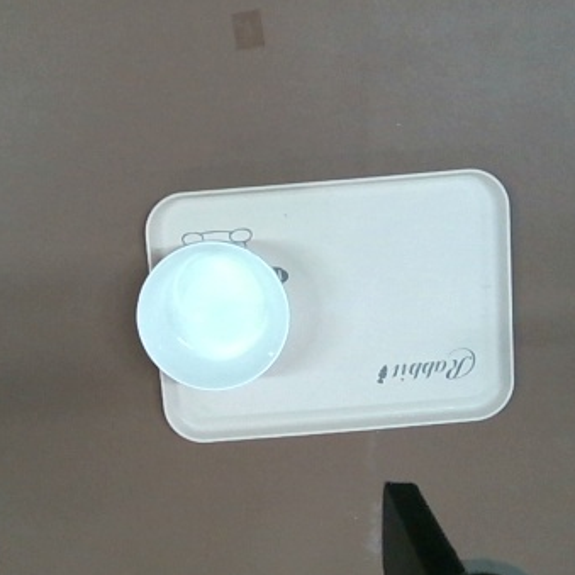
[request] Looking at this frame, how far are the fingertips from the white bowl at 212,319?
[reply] 15.3 inches
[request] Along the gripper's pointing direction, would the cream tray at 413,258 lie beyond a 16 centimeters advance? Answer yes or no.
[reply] yes
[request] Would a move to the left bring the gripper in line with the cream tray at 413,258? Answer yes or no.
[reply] no
